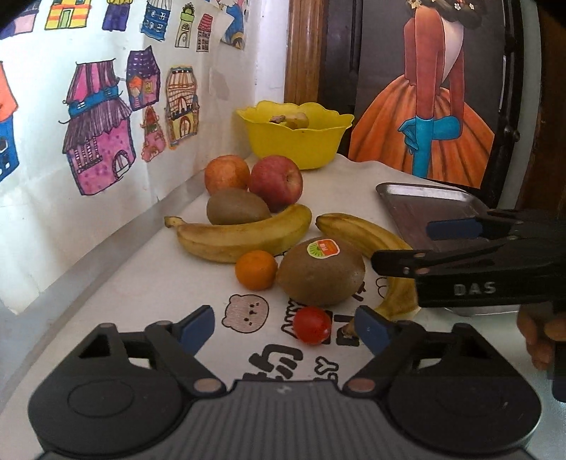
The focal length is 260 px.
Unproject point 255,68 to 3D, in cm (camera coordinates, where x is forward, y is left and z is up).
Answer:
(49.9, 6.5, 40.7)

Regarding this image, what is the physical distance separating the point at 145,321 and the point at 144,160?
0.16 metres

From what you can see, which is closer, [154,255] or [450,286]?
[450,286]

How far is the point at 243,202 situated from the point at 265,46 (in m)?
0.46

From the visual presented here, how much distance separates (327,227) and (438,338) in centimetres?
20.3

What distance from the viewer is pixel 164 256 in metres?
0.24

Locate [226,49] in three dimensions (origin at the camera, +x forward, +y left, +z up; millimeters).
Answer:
(345, 98, 333)

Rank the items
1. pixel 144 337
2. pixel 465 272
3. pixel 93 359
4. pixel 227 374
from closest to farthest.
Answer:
pixel 93 359
pixel 144 337
pixel 465 272
pixel 227 374

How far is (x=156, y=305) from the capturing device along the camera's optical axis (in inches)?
7.34

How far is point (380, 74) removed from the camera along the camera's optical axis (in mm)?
657

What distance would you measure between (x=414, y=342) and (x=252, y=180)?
272 millimetres

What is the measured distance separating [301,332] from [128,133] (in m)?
0.23

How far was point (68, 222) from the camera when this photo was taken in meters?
0.15

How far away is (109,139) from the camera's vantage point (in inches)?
6.99

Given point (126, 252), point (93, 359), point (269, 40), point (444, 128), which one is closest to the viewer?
point (93, 359)

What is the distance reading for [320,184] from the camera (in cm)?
42.5

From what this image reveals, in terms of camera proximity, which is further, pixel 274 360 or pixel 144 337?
pixel 274 360

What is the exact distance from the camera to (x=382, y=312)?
0.18 meters

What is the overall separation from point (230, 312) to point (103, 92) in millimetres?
214

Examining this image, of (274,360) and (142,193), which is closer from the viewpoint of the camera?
(274,360)

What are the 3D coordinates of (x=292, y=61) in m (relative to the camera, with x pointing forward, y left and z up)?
(0.484, -0.017, 0.415)

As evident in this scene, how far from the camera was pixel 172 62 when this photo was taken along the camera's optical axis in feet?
0.75

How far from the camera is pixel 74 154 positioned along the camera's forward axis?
0.14 m
